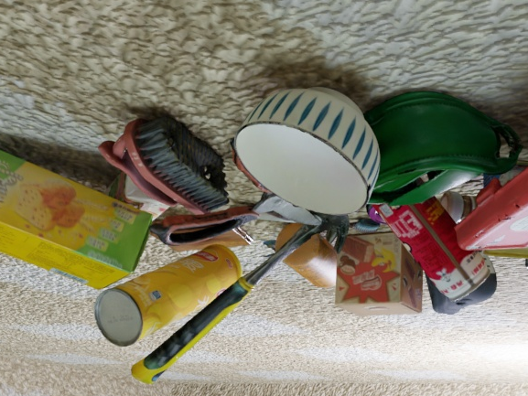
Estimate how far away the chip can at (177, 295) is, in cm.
103.0
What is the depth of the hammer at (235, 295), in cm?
98.4
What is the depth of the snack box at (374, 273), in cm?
110.0
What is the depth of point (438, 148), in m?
0.685
